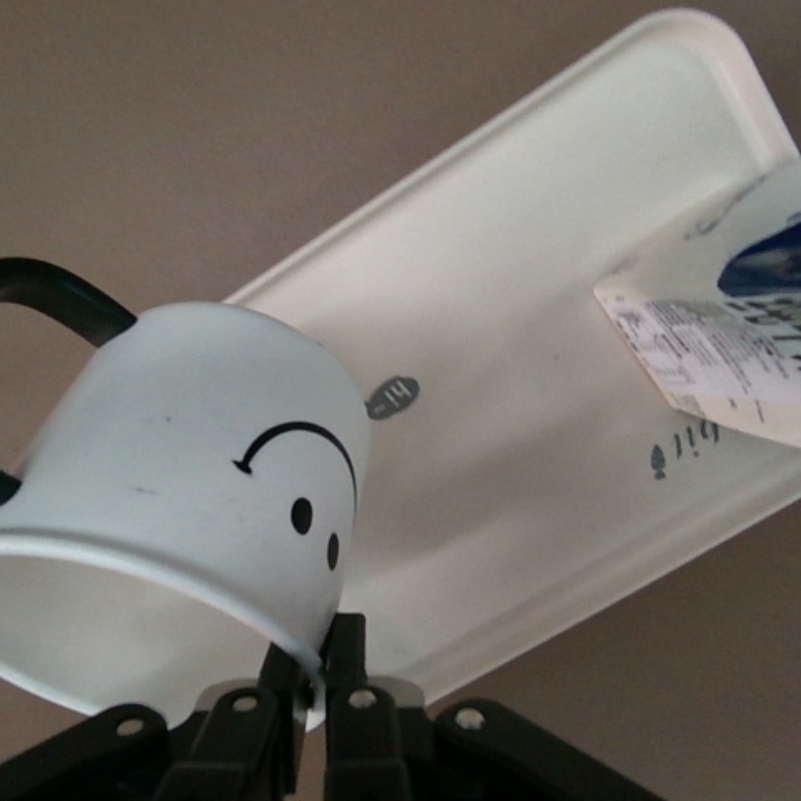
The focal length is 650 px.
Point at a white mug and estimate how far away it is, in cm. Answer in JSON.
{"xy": [169, 529], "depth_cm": 11.8}
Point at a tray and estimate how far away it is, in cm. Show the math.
Location: (541, 484)
Opposite edges: (444, 154), (673, 567)
Size in pixels = √((673 - 444)² + (567 - 154)²) = 472 px
True size ≈ 22.5 cm
Depth = focal length · true size / size in pixels = 650 · 22.5 / 472 = 31.0 cm
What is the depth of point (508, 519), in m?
0.316
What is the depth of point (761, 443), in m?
0.305
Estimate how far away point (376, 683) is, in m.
0.134
